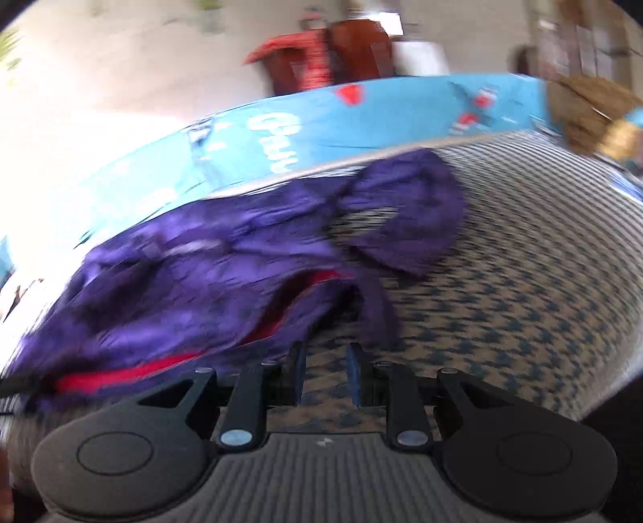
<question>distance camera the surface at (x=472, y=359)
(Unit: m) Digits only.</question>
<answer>0.198</answer>
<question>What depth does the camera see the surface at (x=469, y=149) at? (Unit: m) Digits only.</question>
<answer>0.533</answer>
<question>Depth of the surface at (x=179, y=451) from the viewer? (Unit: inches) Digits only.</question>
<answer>1.9</answer>
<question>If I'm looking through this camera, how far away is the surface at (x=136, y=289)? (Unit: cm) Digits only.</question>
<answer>34.8</answer>
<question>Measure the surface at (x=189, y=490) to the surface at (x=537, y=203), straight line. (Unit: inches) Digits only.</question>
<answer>18.3</answer>
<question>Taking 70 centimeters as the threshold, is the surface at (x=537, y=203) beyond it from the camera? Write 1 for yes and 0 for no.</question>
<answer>0</answer>
